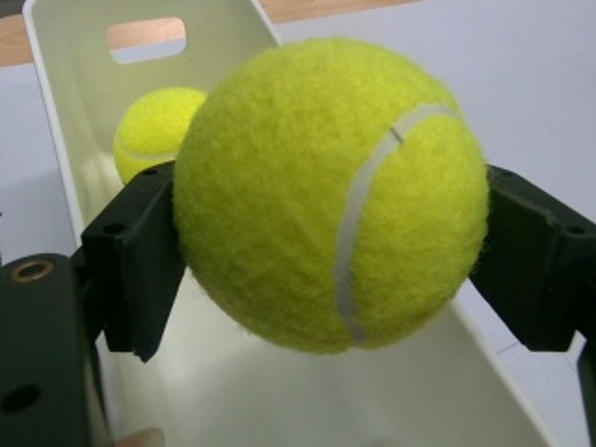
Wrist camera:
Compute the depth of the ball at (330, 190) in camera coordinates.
7.0 cm
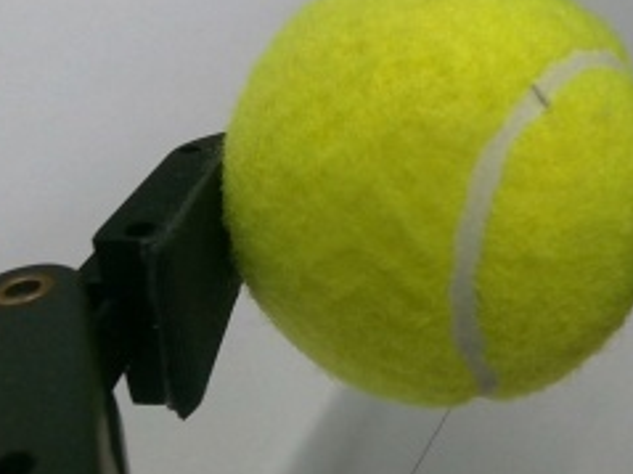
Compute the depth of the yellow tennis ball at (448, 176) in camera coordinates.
6.8 cm
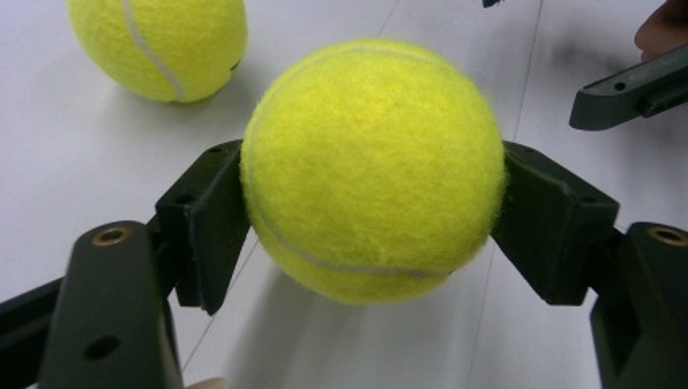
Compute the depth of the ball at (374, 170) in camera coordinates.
6.7 cm
